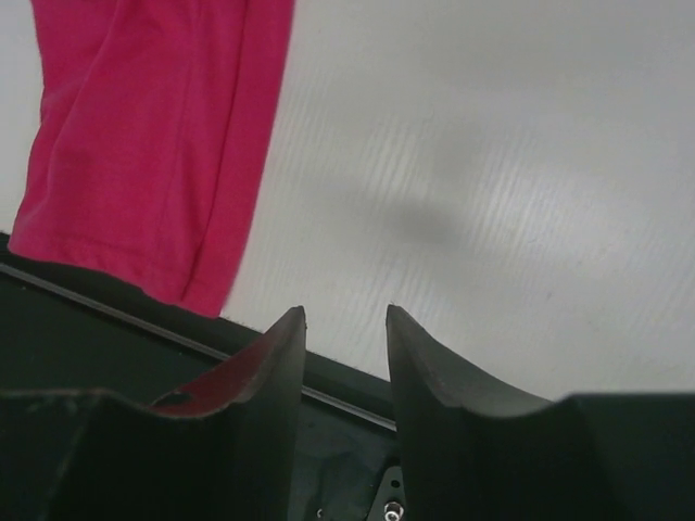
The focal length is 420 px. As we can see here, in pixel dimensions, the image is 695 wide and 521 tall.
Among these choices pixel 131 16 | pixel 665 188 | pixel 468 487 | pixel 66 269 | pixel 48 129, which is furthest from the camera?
pixel 66 269

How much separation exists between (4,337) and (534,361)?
0.401m

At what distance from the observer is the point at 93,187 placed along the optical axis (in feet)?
0.946

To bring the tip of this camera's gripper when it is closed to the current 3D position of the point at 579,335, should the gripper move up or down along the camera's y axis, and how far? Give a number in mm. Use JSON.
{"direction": "down", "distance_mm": 29}

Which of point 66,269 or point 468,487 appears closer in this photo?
point 468,487

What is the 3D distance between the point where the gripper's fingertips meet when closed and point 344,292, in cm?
12.7

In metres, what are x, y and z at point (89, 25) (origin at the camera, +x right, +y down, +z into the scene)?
(-0.166, -0.146, 0.271)

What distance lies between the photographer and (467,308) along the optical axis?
0.261 m

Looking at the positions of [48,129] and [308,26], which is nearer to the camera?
[308,26]

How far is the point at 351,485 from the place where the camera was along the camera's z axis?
300mm

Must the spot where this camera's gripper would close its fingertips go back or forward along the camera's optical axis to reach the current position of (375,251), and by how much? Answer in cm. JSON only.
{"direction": "forward", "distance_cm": 11.7}

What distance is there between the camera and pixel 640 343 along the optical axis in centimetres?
24.3

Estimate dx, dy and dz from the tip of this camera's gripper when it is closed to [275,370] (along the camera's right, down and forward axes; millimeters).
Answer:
(-15, 7, -56)

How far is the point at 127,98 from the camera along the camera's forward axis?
0.899 feet

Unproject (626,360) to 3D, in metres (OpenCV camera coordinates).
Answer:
(0.159, 0.061, 0.246)

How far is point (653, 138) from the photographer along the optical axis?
0.224 m

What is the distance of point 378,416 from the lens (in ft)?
0.948

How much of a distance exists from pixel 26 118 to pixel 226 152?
0.160 m

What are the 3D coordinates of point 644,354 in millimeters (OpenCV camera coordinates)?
(167, 56, 243)

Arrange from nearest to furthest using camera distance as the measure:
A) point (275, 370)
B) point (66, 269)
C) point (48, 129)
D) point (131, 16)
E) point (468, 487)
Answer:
point (468, 487) → point (275, 370) → point (131, 16) → point (48, 129) → point (66, 269)

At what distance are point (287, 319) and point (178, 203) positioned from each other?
185mm

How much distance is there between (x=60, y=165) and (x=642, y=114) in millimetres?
357

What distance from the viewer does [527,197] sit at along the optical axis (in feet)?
0.795

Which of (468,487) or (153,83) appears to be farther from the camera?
(153,83)

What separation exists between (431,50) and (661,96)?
0.120m

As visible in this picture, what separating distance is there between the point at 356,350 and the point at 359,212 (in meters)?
0.091

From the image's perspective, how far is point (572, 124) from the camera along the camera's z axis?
9.09 inches
